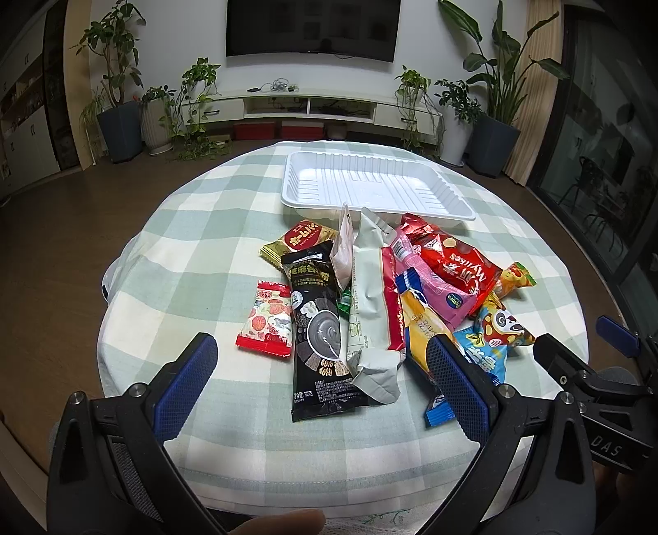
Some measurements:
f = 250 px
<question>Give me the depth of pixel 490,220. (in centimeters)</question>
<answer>37.8 cm</answer>
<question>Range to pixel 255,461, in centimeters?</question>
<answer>12.8 cm</answer>
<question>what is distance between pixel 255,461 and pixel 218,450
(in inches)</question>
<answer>1.1 in</answer>
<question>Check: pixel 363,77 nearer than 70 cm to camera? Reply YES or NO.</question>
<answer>NO</answer>
